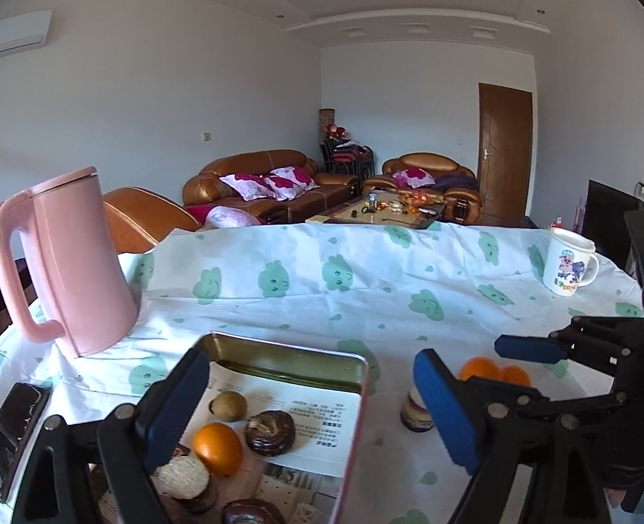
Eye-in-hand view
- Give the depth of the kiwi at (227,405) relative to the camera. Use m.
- 0.190 metres.
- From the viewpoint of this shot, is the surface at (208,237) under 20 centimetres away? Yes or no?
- No.
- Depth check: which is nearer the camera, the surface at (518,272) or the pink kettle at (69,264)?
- The pink kettle at (69,264), I think.
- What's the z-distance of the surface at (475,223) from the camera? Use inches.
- Roughly 118.2 inches from the viewpoint.
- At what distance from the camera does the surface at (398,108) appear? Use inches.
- The surface at (398,108) sits about 151.6 inches away.
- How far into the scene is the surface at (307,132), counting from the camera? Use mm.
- Estimated at 4132 millimetres.
